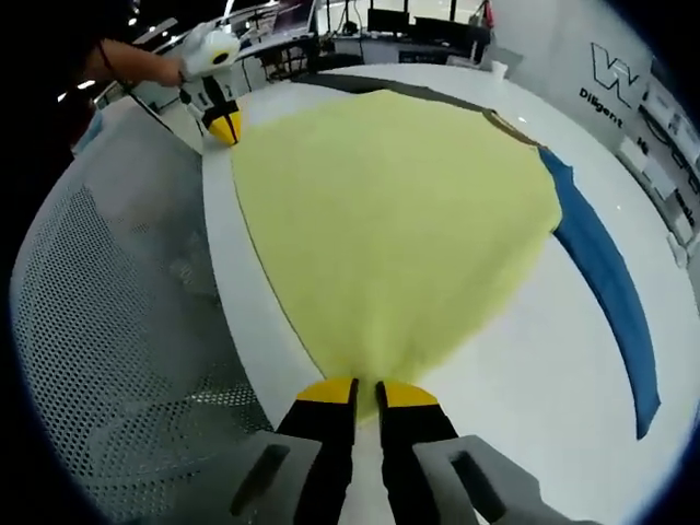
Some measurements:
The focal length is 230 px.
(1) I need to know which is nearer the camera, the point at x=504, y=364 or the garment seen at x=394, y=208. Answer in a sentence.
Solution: For the point at x=504, y=364 versus the garment seen at x=394, y=208, closer to the camera is the point at x=504, y=364.
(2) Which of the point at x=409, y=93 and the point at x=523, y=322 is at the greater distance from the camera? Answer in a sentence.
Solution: In this photo, of the point at x=409, y=93 and the point at x=523, y=322, the more distant one is the point at x=409, y=93.
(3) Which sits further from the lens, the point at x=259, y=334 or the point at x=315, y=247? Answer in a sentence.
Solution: Seen from the camera, of the point at x=315, y=247 and the point at x=259, y=334 the further one is the point at x=315, y=247.
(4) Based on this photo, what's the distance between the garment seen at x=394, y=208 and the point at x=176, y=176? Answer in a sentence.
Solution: The 3D distance between the garment seen at x=394, y=208 and the point at x=176, y=176 comes to 0.30 m.
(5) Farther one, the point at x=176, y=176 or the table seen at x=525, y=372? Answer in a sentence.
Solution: Of the point at x=176, y=176 and the table seen at x=525, y=372, the one sitting further away is the point at x=176, y=176.
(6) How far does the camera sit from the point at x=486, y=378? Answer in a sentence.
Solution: From the lens, the point at x=486, y=378 is about 0.12 m away.
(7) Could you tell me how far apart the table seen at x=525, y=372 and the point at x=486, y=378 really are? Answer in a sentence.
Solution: The table seen at x=525, y=372 and the point at x=486, y=378 sit about 0.03 m from each other.
